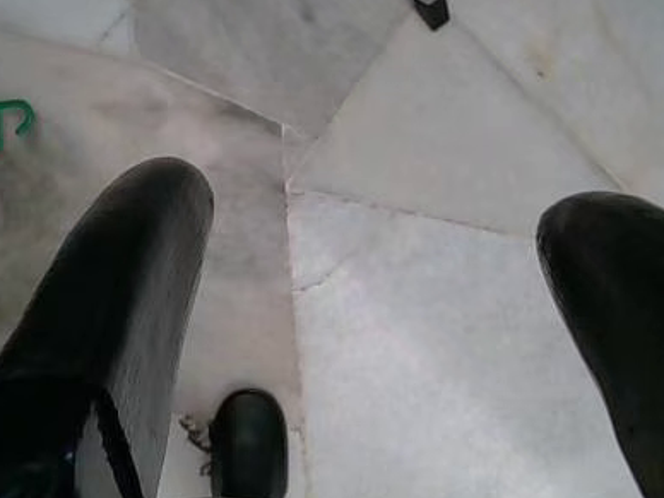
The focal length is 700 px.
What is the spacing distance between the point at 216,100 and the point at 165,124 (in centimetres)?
5.5

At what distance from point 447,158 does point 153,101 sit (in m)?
0.29

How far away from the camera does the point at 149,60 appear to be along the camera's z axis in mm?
662

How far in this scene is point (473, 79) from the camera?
0.68 meters

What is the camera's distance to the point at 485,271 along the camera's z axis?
2.183 feet

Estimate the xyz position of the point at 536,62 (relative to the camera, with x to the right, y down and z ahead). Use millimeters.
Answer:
(199, -182, 687)

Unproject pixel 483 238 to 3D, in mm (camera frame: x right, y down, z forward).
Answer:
(143, -10, 668)

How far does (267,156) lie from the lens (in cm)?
66.0

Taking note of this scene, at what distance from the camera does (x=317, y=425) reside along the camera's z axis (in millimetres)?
642

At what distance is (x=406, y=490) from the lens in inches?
25.34

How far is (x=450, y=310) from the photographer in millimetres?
659

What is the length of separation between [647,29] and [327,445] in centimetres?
50.8

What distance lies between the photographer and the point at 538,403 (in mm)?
658

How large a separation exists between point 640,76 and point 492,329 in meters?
0.29

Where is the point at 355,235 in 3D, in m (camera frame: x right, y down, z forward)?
(0.022, -0.013, 0.659)

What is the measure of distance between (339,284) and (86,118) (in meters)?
0.29

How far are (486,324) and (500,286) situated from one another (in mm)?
38

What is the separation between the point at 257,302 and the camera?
2.125 feet
